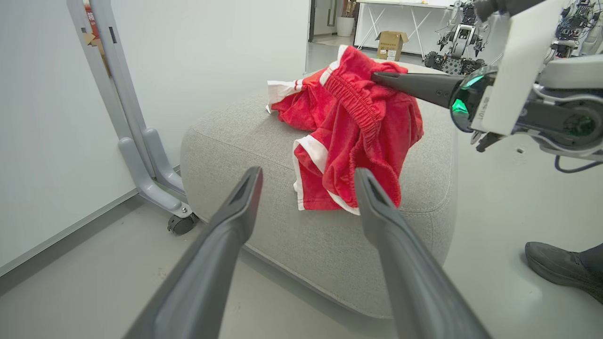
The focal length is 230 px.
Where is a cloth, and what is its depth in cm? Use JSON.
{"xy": [361, 117], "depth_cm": 23.2}
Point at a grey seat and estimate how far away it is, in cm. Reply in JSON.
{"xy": [311, 241], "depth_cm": 39.5}
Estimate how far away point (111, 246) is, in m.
0.629
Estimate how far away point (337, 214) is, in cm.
35.9
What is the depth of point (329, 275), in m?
0.414
